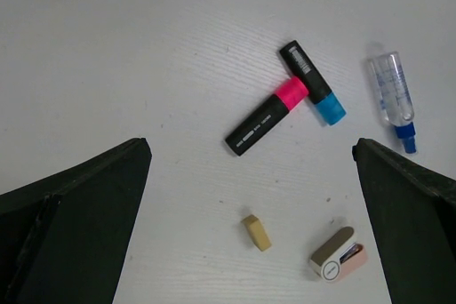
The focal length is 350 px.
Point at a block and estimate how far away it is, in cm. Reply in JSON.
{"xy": [252, 223], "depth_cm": 35.4}
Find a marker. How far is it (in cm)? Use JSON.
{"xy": [279, 103], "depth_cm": 37.2}
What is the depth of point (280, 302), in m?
0.382
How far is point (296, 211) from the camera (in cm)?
39.2
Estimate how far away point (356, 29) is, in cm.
43.1
